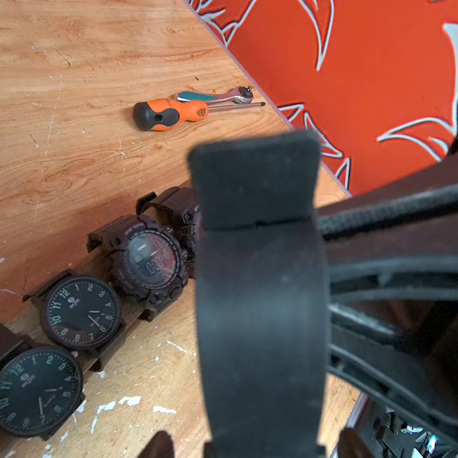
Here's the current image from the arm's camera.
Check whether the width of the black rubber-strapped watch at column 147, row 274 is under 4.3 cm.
no
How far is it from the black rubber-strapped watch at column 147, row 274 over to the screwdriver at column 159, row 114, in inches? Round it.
10
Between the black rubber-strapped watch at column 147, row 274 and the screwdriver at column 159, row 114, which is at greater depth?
screwdriver
